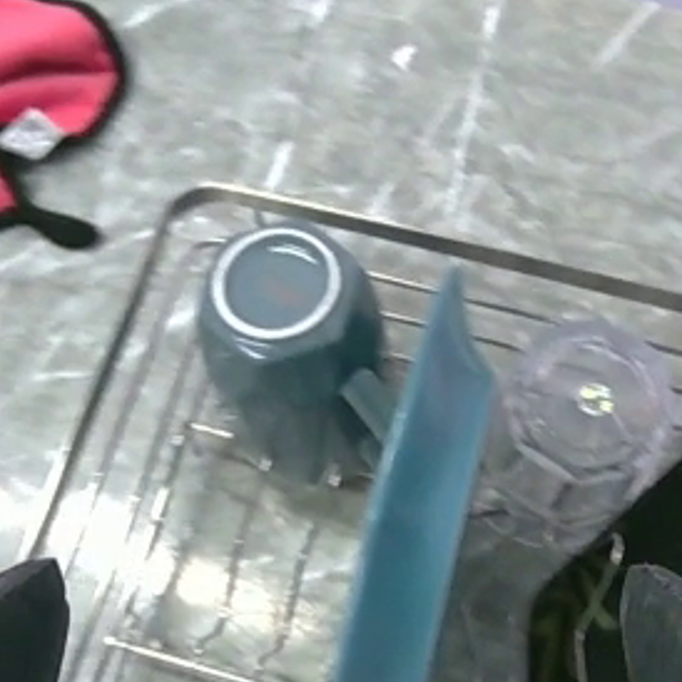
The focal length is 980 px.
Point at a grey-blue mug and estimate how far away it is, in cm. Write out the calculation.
Location: (289, 309)
Edges: (210, 374), (381, 332)
Size in the image = sqrt((381 - 210)^2 + (374 - 332)^2) = 176 px
True size: about 6.8 cm
Distance = focal length * true size / size in the image = 980 * 6.8 / 176 = 37.9 cm
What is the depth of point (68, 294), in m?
0.524
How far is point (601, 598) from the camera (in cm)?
41.3
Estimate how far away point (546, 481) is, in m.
0.384
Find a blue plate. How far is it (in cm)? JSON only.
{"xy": [434, 446], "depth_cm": 28.3}
